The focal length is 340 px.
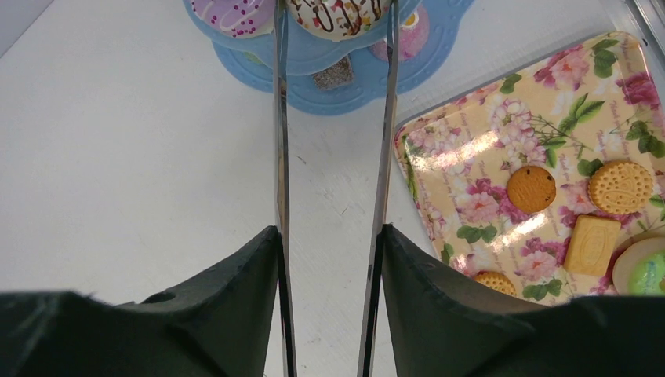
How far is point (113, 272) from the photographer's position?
414 mm

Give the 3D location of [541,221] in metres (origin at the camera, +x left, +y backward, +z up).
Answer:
(-0.197, -0.319, -0.028)

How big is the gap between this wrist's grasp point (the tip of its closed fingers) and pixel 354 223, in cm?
20.6

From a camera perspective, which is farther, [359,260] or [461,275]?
[359,260]

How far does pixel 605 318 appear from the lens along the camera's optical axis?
33mm

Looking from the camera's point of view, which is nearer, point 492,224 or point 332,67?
point 332,67

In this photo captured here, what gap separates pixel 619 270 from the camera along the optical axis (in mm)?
304

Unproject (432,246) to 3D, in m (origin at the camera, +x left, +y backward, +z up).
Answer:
(-0.101, -0.344, -0.056)

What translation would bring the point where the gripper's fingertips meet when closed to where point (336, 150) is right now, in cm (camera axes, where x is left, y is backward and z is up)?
(-0.5, -19.1, 5.9)

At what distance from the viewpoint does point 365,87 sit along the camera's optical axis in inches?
12.45

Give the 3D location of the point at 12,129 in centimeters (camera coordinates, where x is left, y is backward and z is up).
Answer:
(37.7, -39.5, 7.3)

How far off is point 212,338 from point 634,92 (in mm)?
374

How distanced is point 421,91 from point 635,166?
19.5 centimetres

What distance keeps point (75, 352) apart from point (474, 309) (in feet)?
0.190

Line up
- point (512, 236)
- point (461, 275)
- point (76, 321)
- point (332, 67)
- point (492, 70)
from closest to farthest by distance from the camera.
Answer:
point (76, 321) < point (461, 275) < point (332, 67) < point (492, 70) < point (512, 236)

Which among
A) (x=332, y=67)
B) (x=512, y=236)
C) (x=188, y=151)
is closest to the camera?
(x=332, y=67)

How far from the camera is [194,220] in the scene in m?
0.381

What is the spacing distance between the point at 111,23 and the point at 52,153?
169 millimetres

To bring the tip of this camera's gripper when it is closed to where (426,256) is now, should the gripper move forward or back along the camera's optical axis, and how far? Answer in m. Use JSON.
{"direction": "back", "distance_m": 0.044}

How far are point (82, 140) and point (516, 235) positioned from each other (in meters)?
0.478

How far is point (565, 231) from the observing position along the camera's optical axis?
0.317m

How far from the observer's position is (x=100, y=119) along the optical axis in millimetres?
374

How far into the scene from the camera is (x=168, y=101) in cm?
35.7

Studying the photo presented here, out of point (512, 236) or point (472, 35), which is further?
point (512, 236)

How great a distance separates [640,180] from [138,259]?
52.1 centimetres

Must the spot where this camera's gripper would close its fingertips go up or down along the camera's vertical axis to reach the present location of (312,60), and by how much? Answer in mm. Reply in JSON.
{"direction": "up", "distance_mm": 100}

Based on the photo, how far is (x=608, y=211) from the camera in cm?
29.8
